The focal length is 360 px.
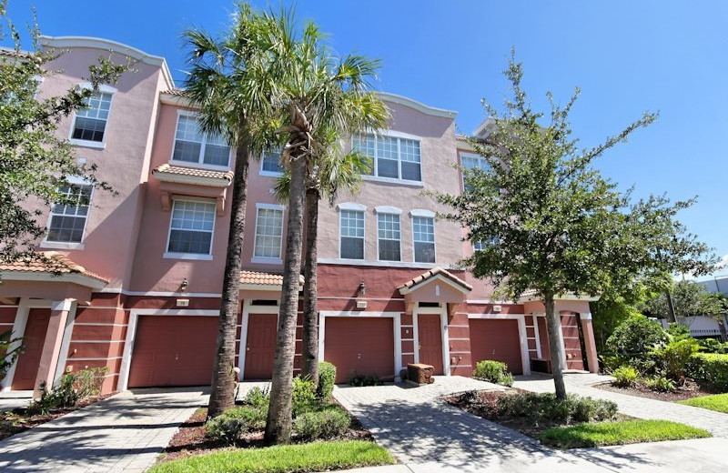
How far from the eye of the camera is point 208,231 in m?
14.2

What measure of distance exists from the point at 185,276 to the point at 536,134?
1272 centimetres

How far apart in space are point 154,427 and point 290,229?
556cm

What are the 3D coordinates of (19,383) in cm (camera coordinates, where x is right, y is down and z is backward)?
(-1125, 480, -1176)

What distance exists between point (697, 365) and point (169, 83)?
77.6 ft

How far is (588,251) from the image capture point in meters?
8.31

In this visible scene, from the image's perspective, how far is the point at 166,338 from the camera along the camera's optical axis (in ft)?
43.3

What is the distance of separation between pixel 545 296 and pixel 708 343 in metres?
10.7

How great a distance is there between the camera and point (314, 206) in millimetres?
11977

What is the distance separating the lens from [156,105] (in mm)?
14641

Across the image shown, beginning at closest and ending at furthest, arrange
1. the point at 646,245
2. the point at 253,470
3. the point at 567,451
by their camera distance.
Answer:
the point at 253,470, the point at 567,451, the point at 646,245

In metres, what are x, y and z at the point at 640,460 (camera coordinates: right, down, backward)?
(4.65, 3.78, -6.07)

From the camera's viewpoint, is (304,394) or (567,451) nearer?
(567,451)

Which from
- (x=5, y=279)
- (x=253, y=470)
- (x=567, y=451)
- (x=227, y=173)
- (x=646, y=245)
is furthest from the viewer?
(x=227, y=173)

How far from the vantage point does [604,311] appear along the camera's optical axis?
60.2ft

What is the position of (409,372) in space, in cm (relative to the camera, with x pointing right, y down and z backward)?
(177, 535, -1416)

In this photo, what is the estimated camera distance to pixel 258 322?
1399 centimetres

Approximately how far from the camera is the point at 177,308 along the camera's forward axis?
13.2m

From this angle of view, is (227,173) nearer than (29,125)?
No

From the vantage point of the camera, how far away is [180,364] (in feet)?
43.1

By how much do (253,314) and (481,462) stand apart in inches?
398

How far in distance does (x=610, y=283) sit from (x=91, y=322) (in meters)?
15.3

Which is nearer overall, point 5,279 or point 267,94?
point 267,94
